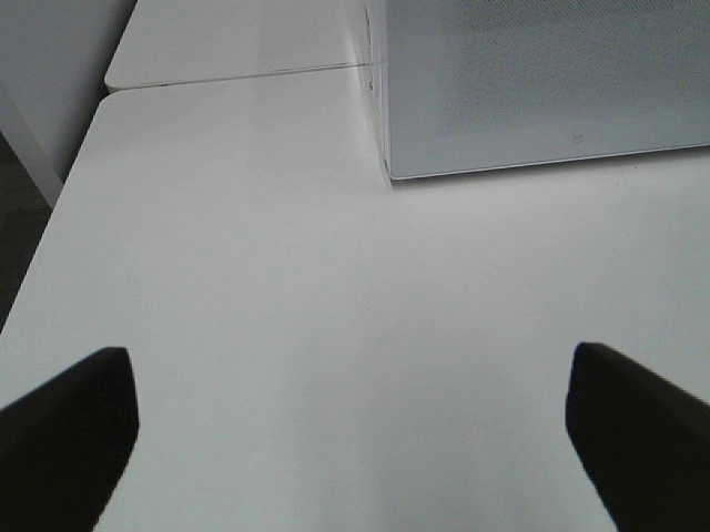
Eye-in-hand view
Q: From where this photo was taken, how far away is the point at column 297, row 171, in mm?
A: 557
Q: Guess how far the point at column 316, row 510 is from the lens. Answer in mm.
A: 337
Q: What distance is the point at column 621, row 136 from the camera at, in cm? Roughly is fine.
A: 50
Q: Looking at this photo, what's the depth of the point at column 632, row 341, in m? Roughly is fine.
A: 0.39
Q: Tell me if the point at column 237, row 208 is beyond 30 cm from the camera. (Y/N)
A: Y
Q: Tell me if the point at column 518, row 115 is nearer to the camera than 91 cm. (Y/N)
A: Y
